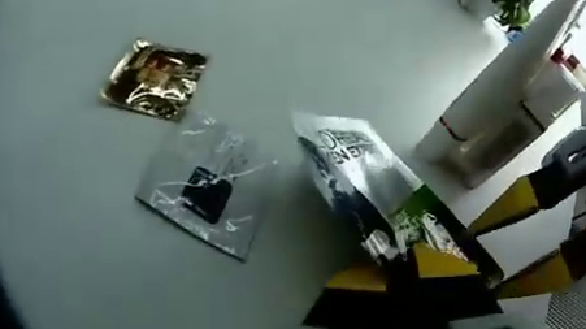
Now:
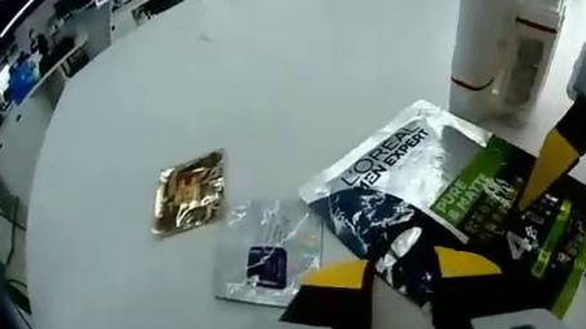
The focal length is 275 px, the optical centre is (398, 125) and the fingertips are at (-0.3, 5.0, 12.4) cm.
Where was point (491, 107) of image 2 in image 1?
[453, 159]
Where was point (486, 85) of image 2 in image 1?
[463, 139]
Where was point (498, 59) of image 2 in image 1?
[487, 124]
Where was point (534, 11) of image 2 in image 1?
[537, 105]
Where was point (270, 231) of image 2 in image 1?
[223, 161]
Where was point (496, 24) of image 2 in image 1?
[504, 99]
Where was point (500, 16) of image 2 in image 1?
[509, 94]
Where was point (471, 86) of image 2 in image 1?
[453, 133]
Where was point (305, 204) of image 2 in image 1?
[267, 153]
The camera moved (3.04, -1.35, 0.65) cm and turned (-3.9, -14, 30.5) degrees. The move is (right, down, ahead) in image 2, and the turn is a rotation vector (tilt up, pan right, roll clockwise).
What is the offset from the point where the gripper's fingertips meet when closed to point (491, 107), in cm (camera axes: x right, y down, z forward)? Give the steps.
Match in image 1: (453, 159)
Lens distortion: too large to triangulate
Depth by eye ≈ 18.9 cm
Right of the camera ≈ 6.7 cm
Down from the camera ≈ -1.3 cm
From the fingertips = (right, down, depth) − fingertips = (6.7, -1.3, 18.9) − (-0.3, 5.0, 12.4) = (7.0, -6.3, 6.5) cm
Is that point where the fingertips would close? no
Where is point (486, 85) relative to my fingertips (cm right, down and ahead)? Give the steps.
Match in image 1: (463, 139)
Lens distortion: small
With the camera's turn undone = (463, 139) rotated by (3.9, 14, -30.5) degrees = (530, 64)
Parallax in x = 530 − 486 = 44 px
Pixels from centre = 530 − 398 = 132 px
Depth = (focal length × move right − pixels from centre × move ahead) / parallax = (275 × 3.04 − 132 × 0.65) / 44 = (836 − 85.8) / 44 = 750.2 / 44 = 17.1 cm
Right of the camera ≈ 5.7 cm
Down from the camera ≈ -2.6 cm
From the fingertips = (right, down, depth) − fingertips = (5.7, -2.6, 17.1) − (-0.3, 5.0, 12.4) = (6.0, -7.6, 4.7) cm
Is that point where the fingertips would close? no
